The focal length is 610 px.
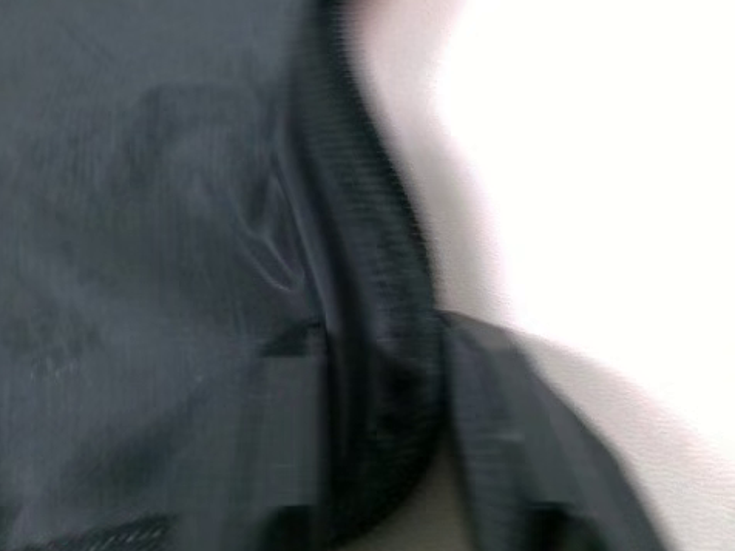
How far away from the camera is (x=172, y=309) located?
0.11 metres

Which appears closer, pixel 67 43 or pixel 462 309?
pixel 462 309

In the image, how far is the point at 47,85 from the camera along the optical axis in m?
0.15

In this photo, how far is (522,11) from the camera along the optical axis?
0.450ft

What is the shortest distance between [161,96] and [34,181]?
0.04m

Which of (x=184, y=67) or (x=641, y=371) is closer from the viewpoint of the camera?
(x=641, y=371)

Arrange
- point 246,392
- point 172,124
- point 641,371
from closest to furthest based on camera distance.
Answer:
point 246,392, point 641,371, point 172,124

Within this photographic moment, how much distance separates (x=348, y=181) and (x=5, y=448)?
3.12 inches

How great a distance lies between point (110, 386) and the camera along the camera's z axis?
0.11 metres

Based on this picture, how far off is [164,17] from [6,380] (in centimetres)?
10.0

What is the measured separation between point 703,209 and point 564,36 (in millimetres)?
48

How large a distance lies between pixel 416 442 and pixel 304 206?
4.5 centimetres

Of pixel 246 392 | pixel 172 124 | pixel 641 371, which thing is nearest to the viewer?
pixel 246 392

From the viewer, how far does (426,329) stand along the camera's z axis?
8.8cm

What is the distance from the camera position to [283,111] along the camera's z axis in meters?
0.12

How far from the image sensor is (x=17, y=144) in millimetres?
146

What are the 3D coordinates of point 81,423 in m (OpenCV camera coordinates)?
(-0.052, 0.027, 0.105)

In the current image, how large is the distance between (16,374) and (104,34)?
96 mm

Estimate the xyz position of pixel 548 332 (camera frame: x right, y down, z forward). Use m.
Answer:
(0.030, 0.009, 0.102)

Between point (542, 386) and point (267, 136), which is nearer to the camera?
point (542, 386)

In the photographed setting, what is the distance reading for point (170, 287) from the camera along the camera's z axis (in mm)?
115

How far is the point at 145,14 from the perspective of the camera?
0.525 feet

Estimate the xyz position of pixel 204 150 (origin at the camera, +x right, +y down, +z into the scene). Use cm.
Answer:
(-3.4, -2.6, 12.6)
